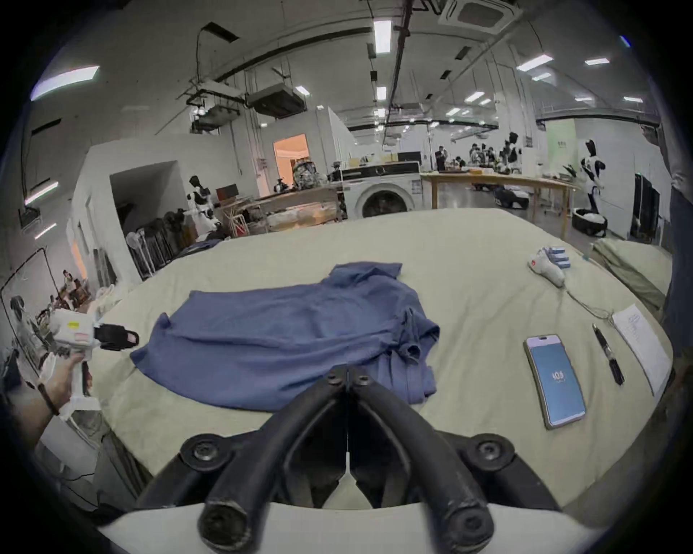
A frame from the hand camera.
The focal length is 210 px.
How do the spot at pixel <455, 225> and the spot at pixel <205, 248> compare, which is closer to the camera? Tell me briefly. The spot at pixel <455, 225>, it seems.
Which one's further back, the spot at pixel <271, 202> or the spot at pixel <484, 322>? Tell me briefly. the spot at pixel <271, 202>
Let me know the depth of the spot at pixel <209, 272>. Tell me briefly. Roughly 717 mm from the viewpoint.
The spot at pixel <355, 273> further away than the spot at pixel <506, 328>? yes
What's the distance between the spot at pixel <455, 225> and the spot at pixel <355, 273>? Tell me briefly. ~540 mm
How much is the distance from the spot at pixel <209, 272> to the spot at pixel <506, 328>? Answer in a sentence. It comes to 944 mm.
